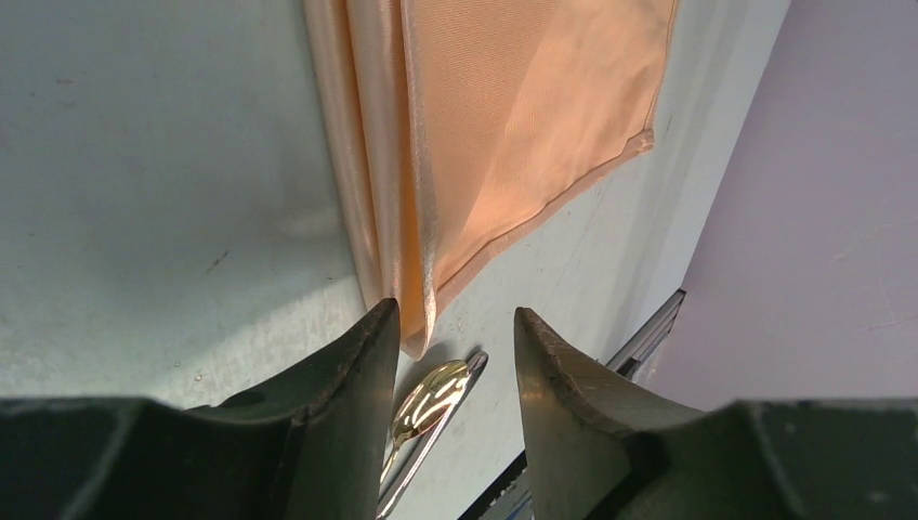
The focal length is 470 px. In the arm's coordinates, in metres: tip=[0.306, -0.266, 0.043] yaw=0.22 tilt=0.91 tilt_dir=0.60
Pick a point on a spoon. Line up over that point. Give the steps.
Spoon: pixel (437, 392)
Going straight down, the gripper lands at: (422, 299)
Gap right in the picture ≈ 0.019 m
Gap up in the picture ≈ -0.074 m
Picture right, in the arm's axes = (cos(yaw), sin(yaw)) = (cos(0.22), sin(0.22)) = (0.976, 0.218)
Picture up, in the arm's axes = (-sin(yaw), cos(yaw)) = (-0.218, 0.976)
Move = gap right * picture right + gap up * picture up = 0.019 * (0.976, 0.218) + (-0.074) * (-0.218, 0.976) = (0.035, -0.068) m
Goal = tip + move = (0.306, -0.266) + (0.035, -0.068) = (0.341, -0.334) m
Distance to move = sqrt(0.035^2 + (-0.068)^2) = 0.076 m
Already lined up (within 0.02 m)? 0.076 >= 0.02, so no
